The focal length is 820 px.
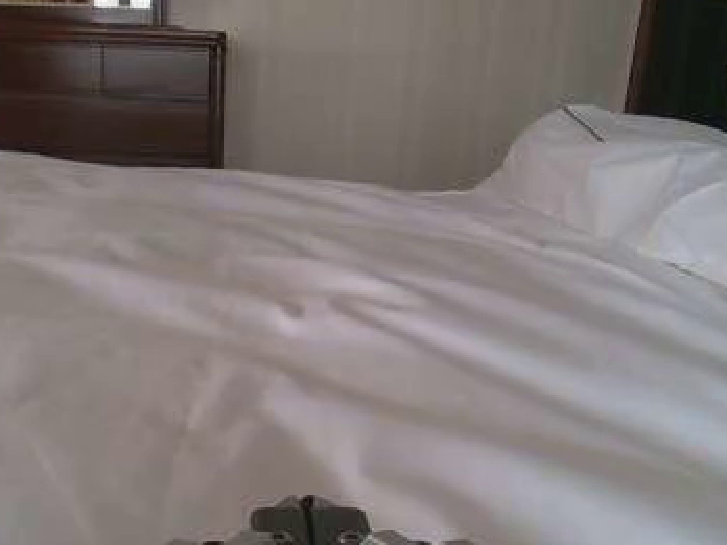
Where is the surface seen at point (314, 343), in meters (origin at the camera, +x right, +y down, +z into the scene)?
(-0.031, 0.044, 0.506)

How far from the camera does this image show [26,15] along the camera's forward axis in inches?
115.80

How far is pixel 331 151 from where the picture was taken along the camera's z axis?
3.263 metres

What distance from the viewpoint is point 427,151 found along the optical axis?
10.887 ft

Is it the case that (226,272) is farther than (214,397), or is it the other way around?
(226,272)

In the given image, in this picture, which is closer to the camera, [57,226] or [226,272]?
[226,272]

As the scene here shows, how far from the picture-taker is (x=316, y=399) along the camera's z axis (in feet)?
1.383

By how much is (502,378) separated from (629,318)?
0.205 meters

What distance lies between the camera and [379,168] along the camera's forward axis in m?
3.306

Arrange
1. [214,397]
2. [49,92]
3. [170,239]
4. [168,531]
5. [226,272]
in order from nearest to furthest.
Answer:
1. [168,531]
2. [214,397]
3. [226,272]
4. [170,239]
5. [49,92]

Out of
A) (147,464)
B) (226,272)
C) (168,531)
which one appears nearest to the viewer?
(168,531)

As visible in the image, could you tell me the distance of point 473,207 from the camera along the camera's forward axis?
1192 mm

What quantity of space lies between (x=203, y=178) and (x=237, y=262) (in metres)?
0.515

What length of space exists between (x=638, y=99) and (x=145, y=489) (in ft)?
10.500

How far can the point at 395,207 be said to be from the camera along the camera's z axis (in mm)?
1072

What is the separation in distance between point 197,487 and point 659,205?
2.104ft

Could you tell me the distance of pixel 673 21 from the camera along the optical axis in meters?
3.152

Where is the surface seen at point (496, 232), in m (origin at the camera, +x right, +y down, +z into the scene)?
(0.143, -0.042, 0.930)

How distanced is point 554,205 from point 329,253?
48.6 centimetres

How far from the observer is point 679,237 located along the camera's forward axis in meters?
0.799

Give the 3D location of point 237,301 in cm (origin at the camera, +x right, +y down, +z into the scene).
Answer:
(-9.1, 2.1, 58.1)

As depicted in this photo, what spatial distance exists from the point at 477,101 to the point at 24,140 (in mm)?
1706

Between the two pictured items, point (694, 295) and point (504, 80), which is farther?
point (504, 80)
